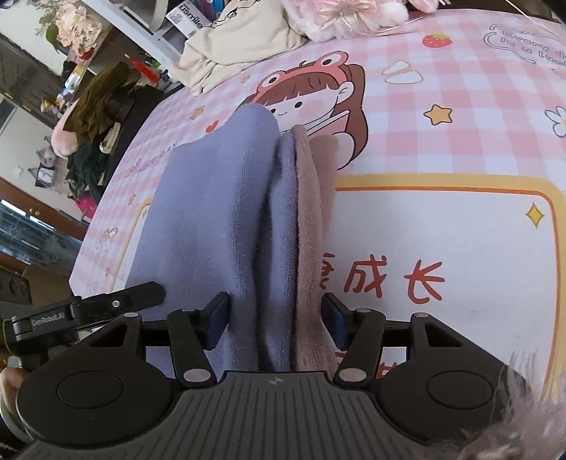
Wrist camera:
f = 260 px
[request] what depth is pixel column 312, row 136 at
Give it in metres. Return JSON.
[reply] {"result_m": 0.240}
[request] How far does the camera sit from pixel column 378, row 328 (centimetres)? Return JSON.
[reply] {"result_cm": 8.1}
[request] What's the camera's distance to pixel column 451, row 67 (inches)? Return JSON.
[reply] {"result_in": 6.9}
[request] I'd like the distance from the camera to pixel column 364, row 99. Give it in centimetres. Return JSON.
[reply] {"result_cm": 22.2}
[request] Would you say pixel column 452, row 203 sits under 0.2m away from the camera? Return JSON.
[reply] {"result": true}
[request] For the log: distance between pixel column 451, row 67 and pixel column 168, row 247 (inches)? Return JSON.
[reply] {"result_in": 12.1}
